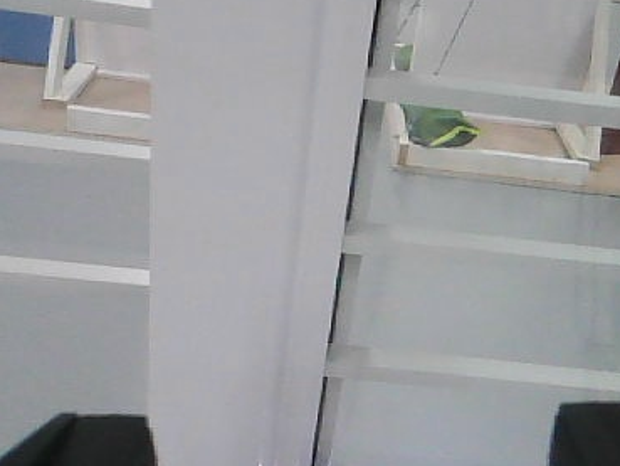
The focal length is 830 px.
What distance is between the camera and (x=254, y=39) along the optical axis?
31.3cm

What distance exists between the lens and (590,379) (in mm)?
411

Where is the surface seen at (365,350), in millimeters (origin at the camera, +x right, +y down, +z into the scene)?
(28, 59, 411)

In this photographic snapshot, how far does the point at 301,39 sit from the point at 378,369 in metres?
0.175

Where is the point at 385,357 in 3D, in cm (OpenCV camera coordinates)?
(3.8, 6.2, 41.2)

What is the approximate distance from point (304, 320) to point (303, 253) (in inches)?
1.38

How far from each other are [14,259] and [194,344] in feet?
0.343

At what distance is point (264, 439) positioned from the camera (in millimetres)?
395

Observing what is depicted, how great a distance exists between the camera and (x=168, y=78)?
1.060 feet

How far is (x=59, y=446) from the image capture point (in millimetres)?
104

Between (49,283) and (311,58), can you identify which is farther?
(49,283)

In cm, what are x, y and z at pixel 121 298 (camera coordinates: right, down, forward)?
(-9.3, 3.3, 41.5)

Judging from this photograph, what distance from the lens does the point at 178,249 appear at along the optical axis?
35.5 cm

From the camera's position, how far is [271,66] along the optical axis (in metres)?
0.318

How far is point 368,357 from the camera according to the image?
410 mm

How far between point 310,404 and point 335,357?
0.026m

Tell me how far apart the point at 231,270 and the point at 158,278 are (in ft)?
0.104

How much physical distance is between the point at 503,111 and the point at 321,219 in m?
0.089

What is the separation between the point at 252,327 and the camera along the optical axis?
0.369 m

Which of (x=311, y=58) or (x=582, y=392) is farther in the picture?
(x=582, y=392)
